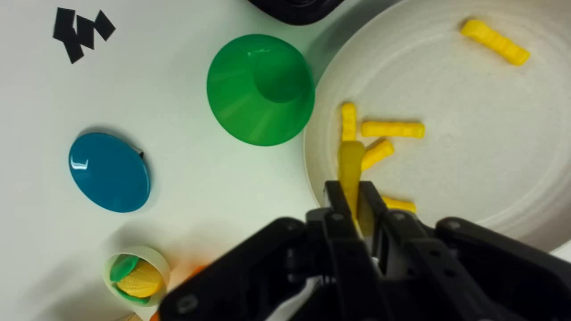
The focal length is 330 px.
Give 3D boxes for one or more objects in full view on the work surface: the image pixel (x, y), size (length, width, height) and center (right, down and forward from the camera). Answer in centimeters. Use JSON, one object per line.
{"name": "green plastic cup", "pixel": [261, 88], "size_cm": [7.7, 7.0, 7.4], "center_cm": [-1.5, -6.1, 26.8]}

